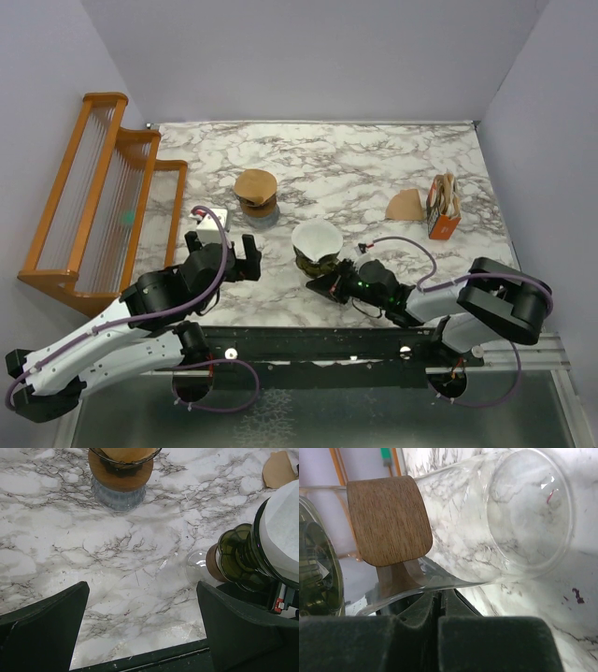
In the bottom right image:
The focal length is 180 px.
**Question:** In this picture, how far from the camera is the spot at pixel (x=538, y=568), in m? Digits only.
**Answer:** 0.130

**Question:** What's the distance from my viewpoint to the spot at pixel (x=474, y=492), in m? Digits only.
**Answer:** 0.185

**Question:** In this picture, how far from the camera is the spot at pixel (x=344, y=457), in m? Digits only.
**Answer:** 0.542

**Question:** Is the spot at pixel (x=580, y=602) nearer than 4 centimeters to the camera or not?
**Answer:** No.

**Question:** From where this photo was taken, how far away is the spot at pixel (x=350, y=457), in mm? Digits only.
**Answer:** 548

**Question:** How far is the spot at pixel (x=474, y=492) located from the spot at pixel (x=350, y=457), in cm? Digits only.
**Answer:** 54.5

